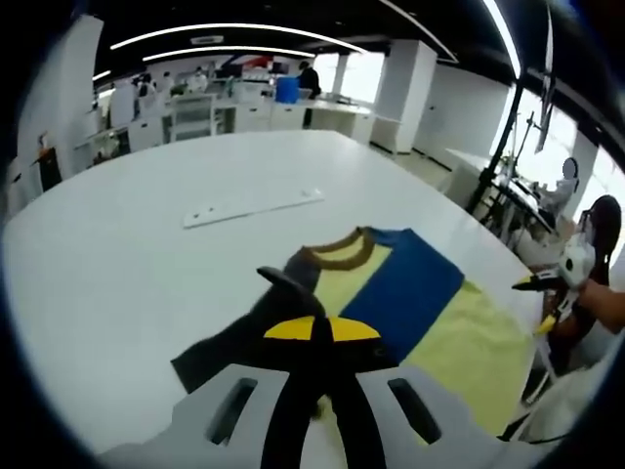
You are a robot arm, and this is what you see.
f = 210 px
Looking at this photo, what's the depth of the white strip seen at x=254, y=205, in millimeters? The camera is 381 mm from the white strip seen at x=254, y=205.
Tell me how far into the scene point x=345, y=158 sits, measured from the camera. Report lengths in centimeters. About 67.8 cm.
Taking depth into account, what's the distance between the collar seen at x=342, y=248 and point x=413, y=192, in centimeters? The distance is about 36.5 cm.
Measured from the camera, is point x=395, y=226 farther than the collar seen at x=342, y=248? Yep.
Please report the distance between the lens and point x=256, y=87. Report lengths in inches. Depth: 65.7 in.
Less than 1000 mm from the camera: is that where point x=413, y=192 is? Yep.
